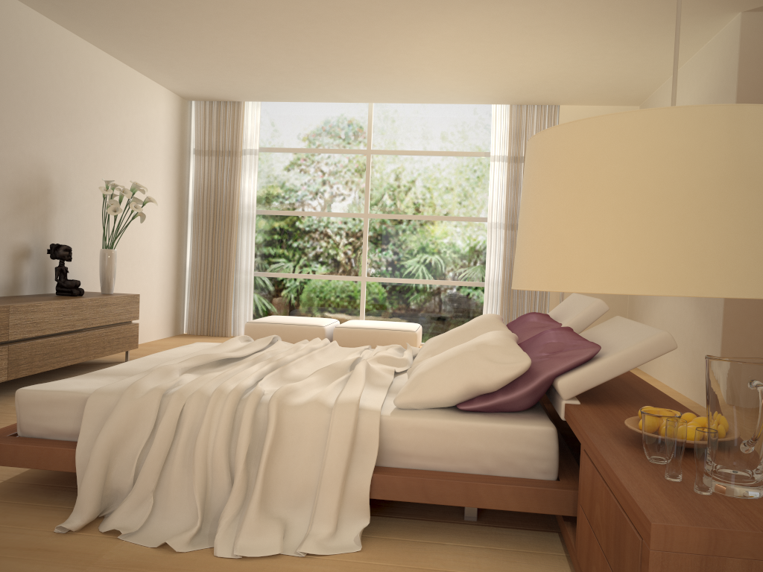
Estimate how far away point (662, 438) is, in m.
1.797
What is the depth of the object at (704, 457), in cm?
160.4
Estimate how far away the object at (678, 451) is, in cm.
169.8
